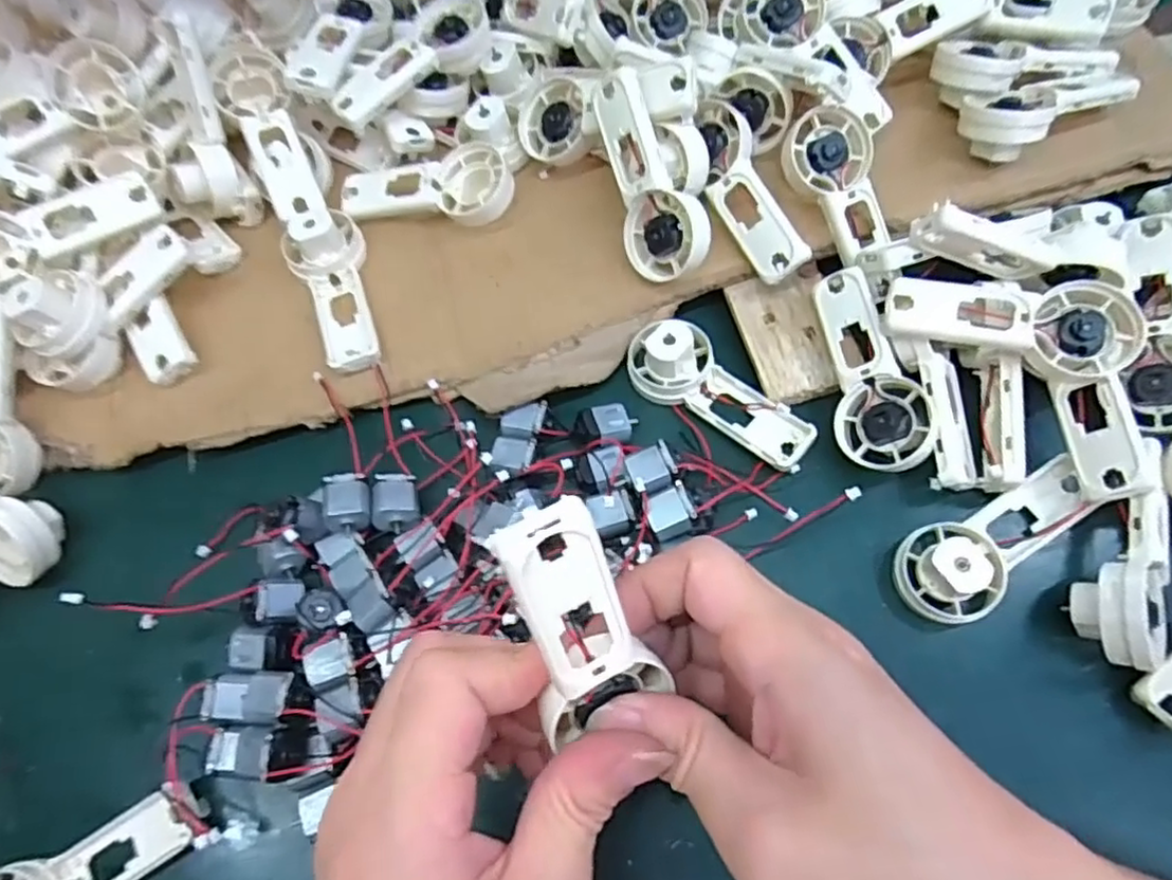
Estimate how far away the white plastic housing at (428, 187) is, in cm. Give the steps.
Endpoints: (349, 215), (512, 171)
Physical span ≈ 8.7 cm
Span in the image = √((512 − 349)² + (215 − 171)²) = 169 px
Focal length ≈ 700 px
Depth = focal length × physical span / span in the image = 700 × 8.7 / 169 = 36.0 cm
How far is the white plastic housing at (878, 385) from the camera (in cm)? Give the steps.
Endpoints: (847, 268), (895, 472)
Physical span ≈ 9.2 cm
Span in the image = √((895 − 847)² + (472 − 268)²) = 210 px
Depth = focal length × physical span / span in the image = 700 × 9.2 / 210 = 30.7 cm
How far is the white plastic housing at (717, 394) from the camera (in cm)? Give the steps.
Endpoints: (633, 337), (808, 450)
Physical span ≈ 9.6 cm
Span in the image = √((808 − 633)² + (450 − 337)²) = 208 px
Depth = focal length × physical span / span in the image = 700 × 9.6 / 208 = 32.3 cm
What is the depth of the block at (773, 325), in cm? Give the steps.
Endpoints: (756, 278), (791, 405)
Physical span ≈ 6.2 cm
Span in the image = √((791 − 756)² + (405 − 278)²) = 132 px
Depth = focal length × physical span / span in the image = 700 × 6.2 / 132 = 32.9 cm
